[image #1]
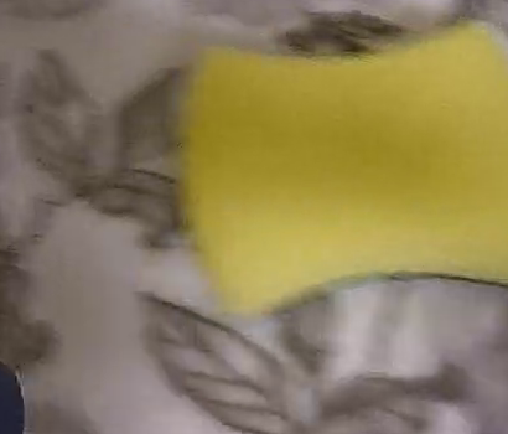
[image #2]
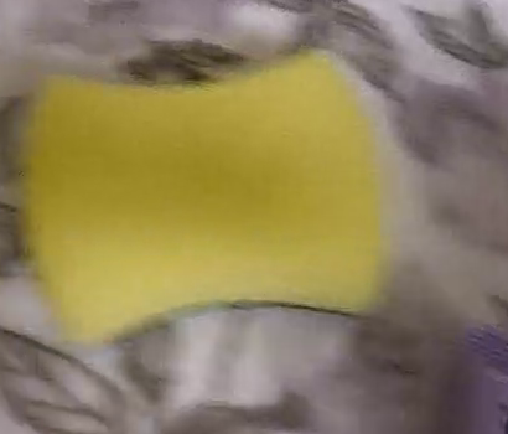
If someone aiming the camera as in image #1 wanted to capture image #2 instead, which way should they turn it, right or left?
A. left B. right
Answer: B
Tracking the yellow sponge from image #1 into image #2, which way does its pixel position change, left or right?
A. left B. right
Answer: A
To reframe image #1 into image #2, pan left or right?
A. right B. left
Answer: A
